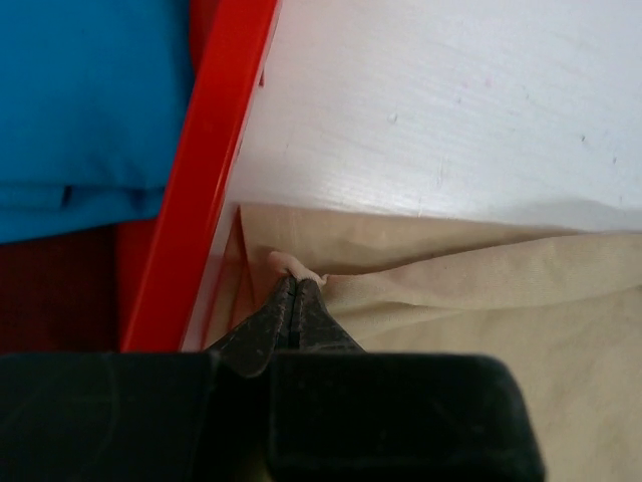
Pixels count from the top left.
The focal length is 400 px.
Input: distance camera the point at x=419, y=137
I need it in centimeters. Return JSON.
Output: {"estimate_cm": 17.5}
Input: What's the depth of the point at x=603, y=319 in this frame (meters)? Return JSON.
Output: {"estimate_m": 0.193}
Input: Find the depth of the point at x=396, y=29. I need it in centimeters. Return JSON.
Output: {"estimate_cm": 17.1}
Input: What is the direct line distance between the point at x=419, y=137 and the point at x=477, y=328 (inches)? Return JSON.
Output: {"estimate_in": 3.7}
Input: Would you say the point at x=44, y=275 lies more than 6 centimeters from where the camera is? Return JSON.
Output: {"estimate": true}
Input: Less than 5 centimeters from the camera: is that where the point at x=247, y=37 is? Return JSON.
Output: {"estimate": false}
